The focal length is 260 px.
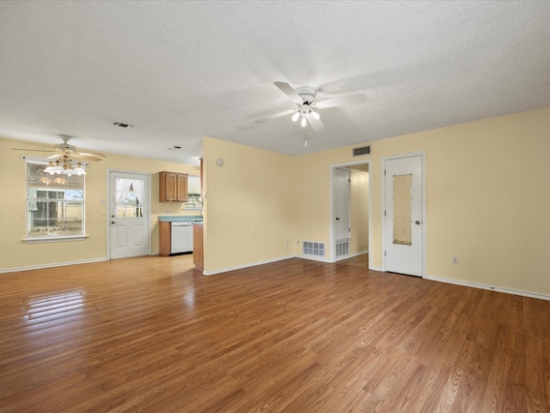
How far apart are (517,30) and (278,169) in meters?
4.66

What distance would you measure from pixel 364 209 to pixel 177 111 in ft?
17.0

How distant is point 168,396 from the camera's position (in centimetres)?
170

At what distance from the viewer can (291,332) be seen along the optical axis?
253 cm

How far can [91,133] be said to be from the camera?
4700mm

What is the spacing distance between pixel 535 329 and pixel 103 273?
20.7 feet

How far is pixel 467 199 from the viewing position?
388cm

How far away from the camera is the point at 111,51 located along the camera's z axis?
226cm

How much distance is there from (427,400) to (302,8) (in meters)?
2.65

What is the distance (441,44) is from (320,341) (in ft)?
8.88

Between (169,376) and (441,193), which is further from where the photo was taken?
(441,193)

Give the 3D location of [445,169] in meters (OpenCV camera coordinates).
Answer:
(2.77, -0.60, 4.10)

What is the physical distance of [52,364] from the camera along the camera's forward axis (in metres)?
2.10

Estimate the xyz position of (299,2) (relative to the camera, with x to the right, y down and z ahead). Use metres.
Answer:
(0.16, -1.32, 1.67)

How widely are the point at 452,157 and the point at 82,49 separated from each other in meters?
4.81

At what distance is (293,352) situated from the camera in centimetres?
217

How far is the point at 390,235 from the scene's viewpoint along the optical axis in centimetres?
473

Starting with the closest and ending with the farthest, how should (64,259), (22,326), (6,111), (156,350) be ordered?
(156,350) < (22,326) < (6,111) < (64,259)

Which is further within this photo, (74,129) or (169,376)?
(74,129)

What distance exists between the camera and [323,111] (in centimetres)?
351

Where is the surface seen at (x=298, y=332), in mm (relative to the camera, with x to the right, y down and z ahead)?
(232, 1226, 2526)

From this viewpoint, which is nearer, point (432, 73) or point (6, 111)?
point (432, 73)

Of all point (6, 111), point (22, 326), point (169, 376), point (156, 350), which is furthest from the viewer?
point (6, 111)
